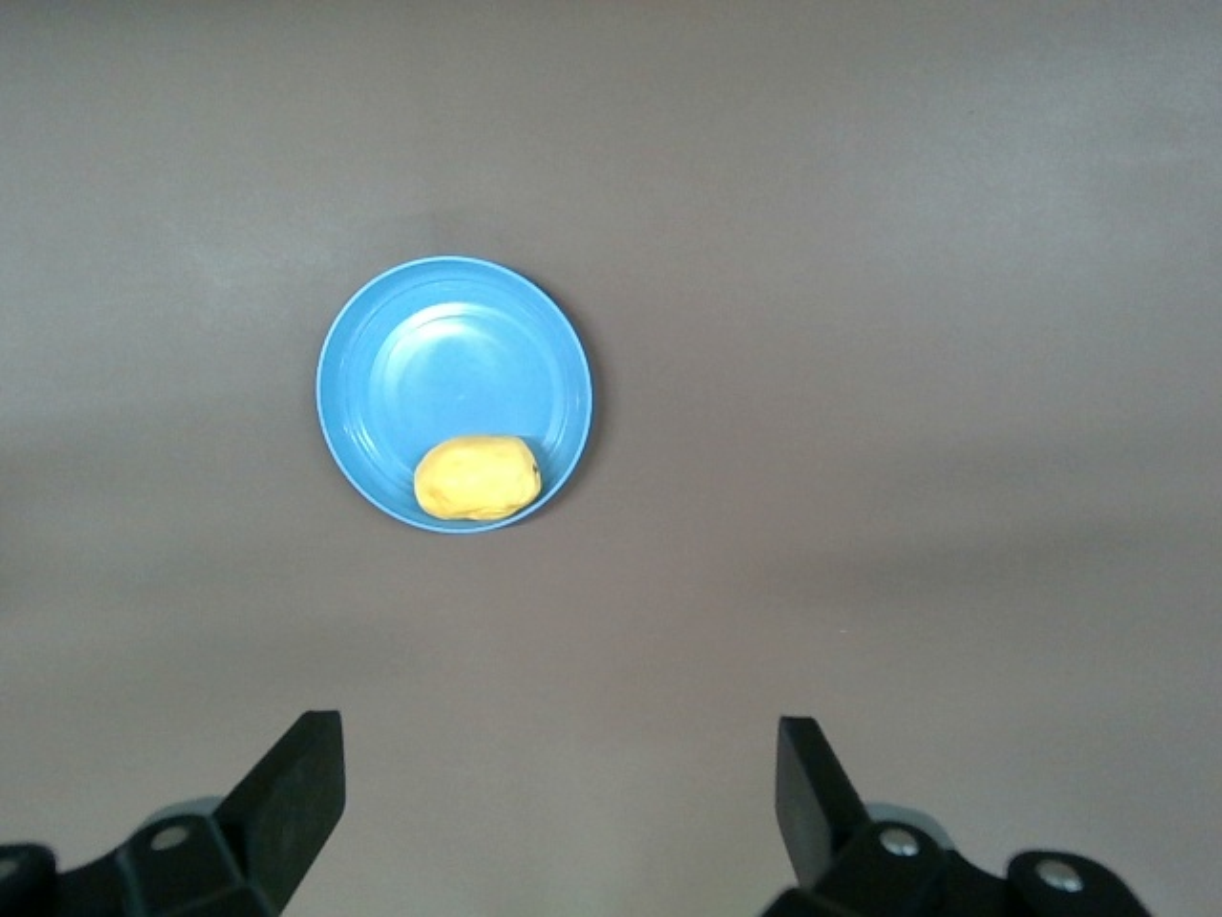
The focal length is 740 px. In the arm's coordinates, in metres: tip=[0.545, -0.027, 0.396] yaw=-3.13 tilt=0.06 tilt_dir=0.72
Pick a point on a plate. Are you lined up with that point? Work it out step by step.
Plate: pixel (430, 354)
Going straight down, the gripper lands at: (620, 458)
Gap right in the picture: about -0.141 m
Gap up in the picture: about 0.081 m
Picture right, in the arm's axes = (cos(yaw), sin(yaw)) = (cos(-3.13), sin(-3.13)) = (-1.000, -0.012)
Picture up, in the arm's axes = (-sin(yaw), cos(yaw)) = (0.012, -1.000)
Move = gap right * picture right + gap up * picture up = -0.141 * (-1.000, -0.012) + 0.081 * (0.012, -1.000) = (0.142, -0.079) m
Target = tip + move = (0.545, -0.027) + (0.142, -0.079) = (0.687, -0.106) m
Distance to move = sqrt(0.142^2 + (-0.079)^2) = 0.162 m
Lined up (within 0.02 m)? 0.162 >= 0.02, so no
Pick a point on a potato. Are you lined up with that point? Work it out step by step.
Potato: pixel (480, 480)
Going straight down, the gripper lands at: (620, 458)
Gap right in the picture: about -0.097 m
Gap up in the picture: about -0.007 m
Picture right, in the arm's axes = (cos(yaw), sin(yaw)) = (cos(-3.13), sin(-3.13)) = (-1.000, -0.012)
Picture up, in the arm's axes = (-sin(yaw), cos(yaw)) = (0.012, -1.000)
Move = gap right * picture right + gap up * picture up = -0.097 * (-1.000, -0.012) + (-0.007) * (0.012, -1.000) = (0.097, 0.008) m
Target = tip + move = (0.545, -0.027) + (0.097, 0.008) = (0.642, -0.019) m
Distance to move = sqrt(0.097^2 + 0.008^2) = 0.097 m
Lined up (within 0.02 m)? 0.097 >= 0.02, so no
